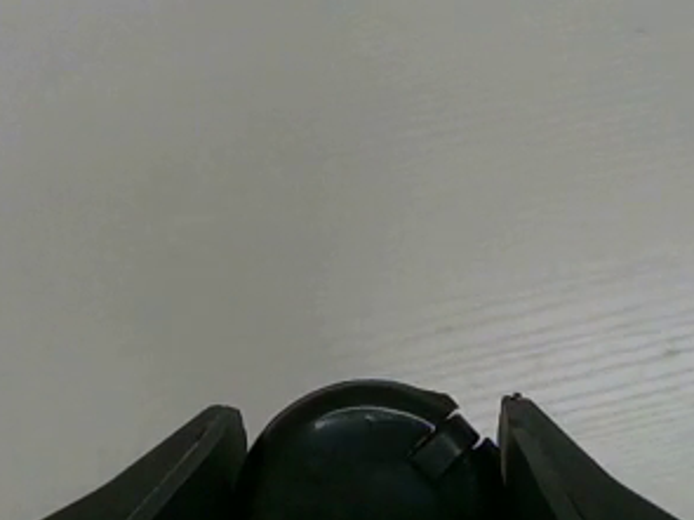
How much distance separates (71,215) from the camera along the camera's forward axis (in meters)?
0.317

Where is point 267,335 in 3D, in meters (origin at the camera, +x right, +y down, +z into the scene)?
(-0.025, 0.024, 0.296)

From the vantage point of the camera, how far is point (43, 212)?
1.048 ft

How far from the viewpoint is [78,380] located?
301 mm

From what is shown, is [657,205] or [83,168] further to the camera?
[83,168]

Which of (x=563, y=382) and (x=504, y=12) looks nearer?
(x=563, y=382)

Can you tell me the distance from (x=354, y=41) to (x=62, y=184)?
110mm

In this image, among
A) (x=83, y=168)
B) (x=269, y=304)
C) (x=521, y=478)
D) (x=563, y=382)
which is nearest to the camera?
(x=521, y=478)

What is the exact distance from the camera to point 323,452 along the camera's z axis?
5.05 inches

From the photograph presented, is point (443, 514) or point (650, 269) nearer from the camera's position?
point (443, 514)

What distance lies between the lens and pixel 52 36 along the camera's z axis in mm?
338

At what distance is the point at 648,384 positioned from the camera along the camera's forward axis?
0.274 meters

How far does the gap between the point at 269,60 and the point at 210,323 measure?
9.3cm

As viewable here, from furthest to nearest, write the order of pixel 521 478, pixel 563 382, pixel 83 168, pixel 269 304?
pixel 83 168 > pixel 269 304 > pixel 563 382 > pixel 521 478

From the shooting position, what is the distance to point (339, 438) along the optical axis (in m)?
0.129

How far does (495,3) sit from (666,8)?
5.7 centimetres

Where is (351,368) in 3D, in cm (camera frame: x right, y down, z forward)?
(0.2, 3.4, 28.9)

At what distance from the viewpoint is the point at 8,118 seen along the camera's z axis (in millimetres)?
331

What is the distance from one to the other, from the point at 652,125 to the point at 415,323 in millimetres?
100

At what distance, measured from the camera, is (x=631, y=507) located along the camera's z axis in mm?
94

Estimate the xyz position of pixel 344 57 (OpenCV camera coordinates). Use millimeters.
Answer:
(0, -68, 319)

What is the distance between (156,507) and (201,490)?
18 mm

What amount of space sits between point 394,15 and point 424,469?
0.739ft
